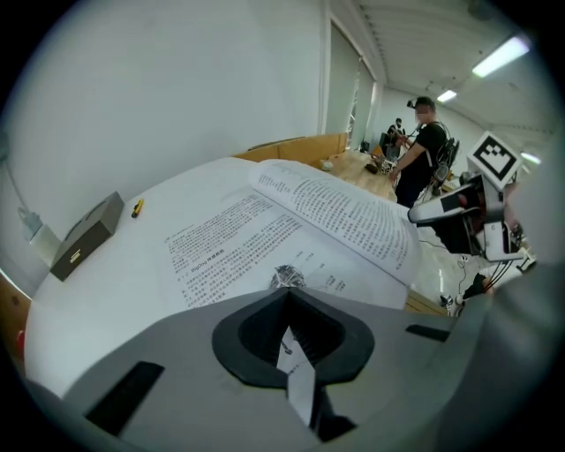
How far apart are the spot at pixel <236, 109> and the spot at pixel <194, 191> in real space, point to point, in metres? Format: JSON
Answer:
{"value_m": 0.543}
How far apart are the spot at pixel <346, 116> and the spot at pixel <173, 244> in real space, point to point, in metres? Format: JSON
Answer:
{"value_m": 2.949}
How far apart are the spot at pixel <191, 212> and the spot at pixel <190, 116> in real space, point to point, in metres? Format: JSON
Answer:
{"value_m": 0.498}
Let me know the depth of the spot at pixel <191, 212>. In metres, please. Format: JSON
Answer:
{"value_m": 0.207}
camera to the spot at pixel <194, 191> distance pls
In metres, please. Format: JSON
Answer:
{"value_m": 0.264}
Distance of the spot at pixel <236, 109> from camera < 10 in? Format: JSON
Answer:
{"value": false}
